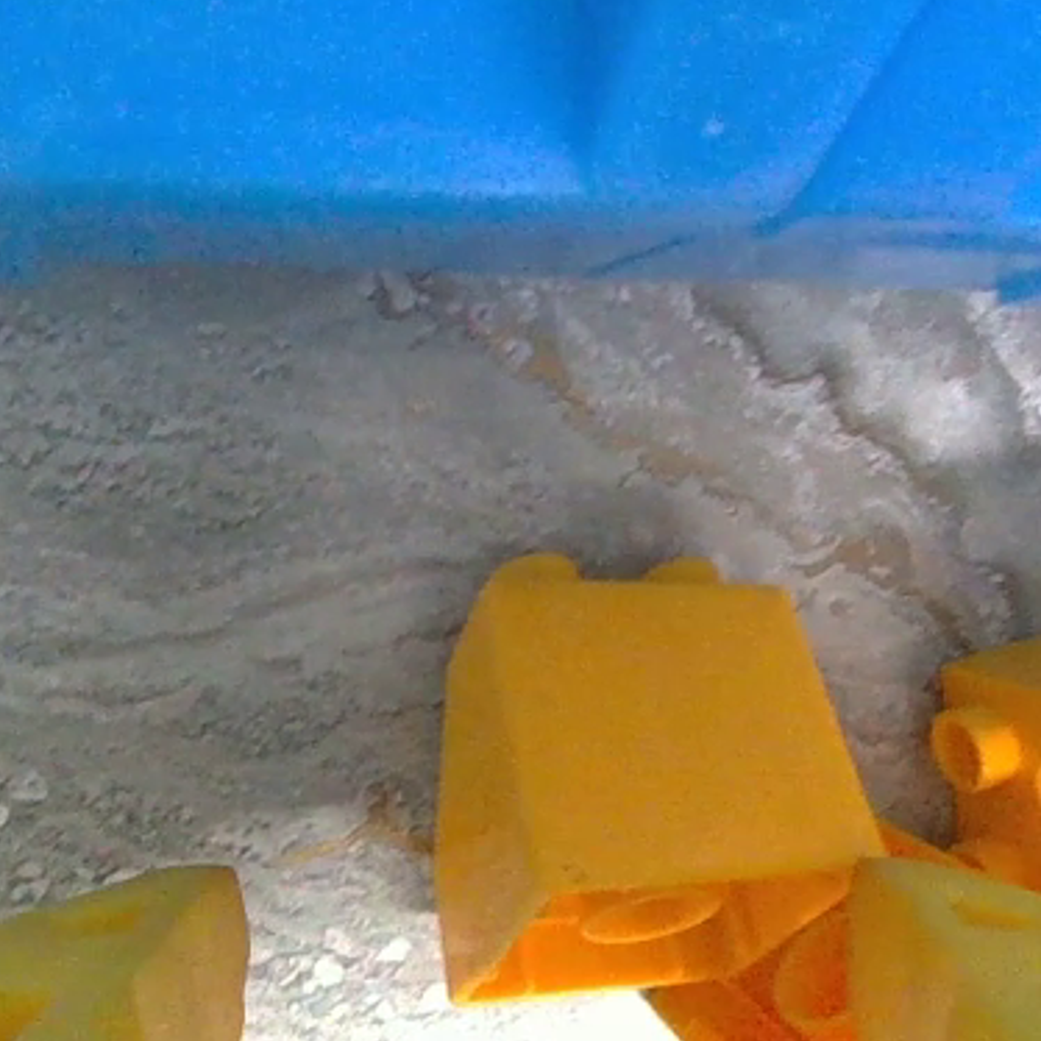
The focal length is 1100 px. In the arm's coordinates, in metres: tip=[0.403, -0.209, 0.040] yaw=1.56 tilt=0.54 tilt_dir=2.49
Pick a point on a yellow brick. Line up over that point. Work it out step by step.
Yellow brick: pixel (638, 766)
Where the gripper would land: (541, 924)
Offset right in the image ≈ 0.007 m
Offset up in the image ≈ 0.014 m
Image right, in the arm's axes = (cos(yaw), sin(yaw)) = (cos(1.56), sin(1.56)) = (0.011, 1.000)
Image up, in the arm's axes = (-sin(yaw), cos(yaw)) = (-1.000, 0.011)
Move = offset right · image right + offset up · image up = 0.007 · (0.011, 1.000) + 0.014 · (-1.000, 0.011) = (-0.014, 0.007) m
New position = tip + move = (0.403, -0.209) + (-0.014, 0.007) = (0.389, -0.202) m
Distance to move = √((-0.014)² + 0.007²) = 0.016 m
Lined up before moving (within 0.02 m)? 0.016 < 0.02, so yes
